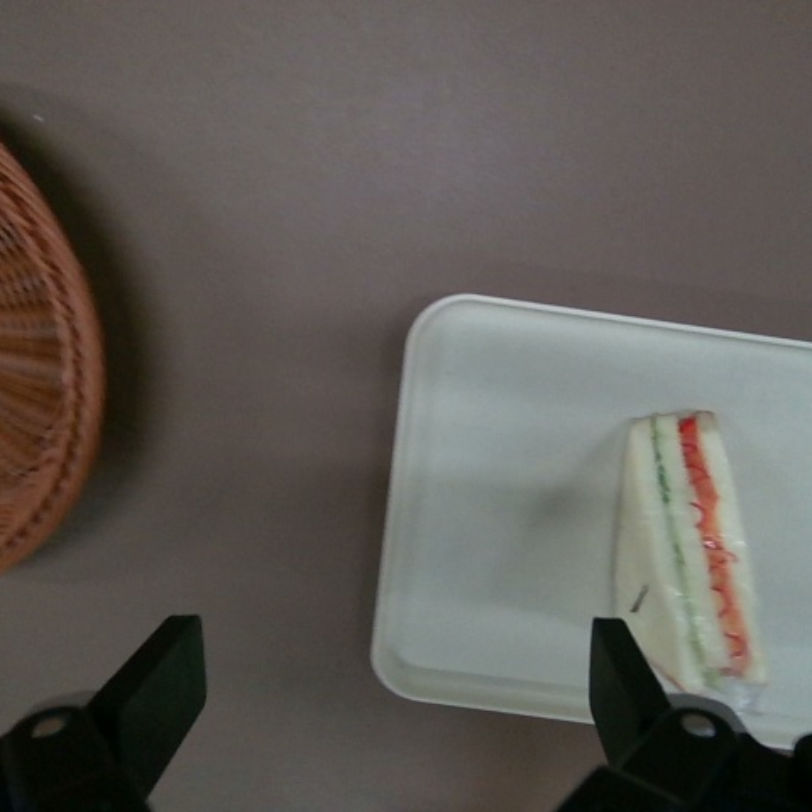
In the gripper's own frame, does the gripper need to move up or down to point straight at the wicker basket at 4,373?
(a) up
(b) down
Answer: (a) up
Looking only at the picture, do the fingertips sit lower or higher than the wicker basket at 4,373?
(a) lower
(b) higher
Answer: (a) lower
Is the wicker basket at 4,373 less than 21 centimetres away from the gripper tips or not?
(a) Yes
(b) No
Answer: (b) No
